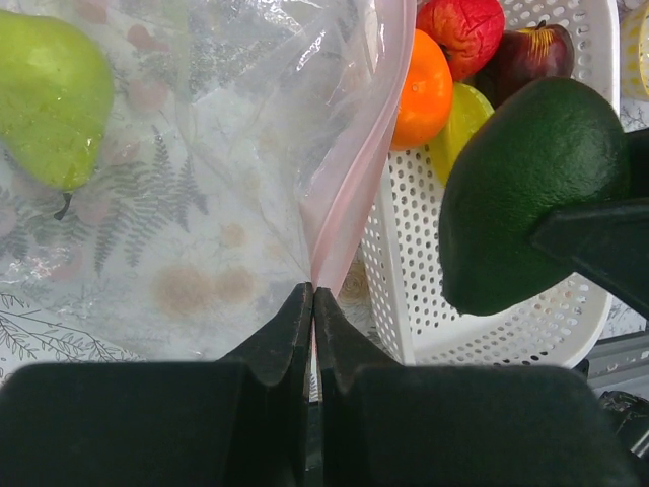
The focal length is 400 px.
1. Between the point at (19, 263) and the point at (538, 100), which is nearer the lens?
the point at (538, 100)
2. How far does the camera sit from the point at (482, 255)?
0.144 metres
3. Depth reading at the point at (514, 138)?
0.127 metres
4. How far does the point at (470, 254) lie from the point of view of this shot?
0.148 metres
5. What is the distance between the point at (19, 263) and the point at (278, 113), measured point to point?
0.206 metres
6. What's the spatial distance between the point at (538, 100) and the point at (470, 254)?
0.056 metres
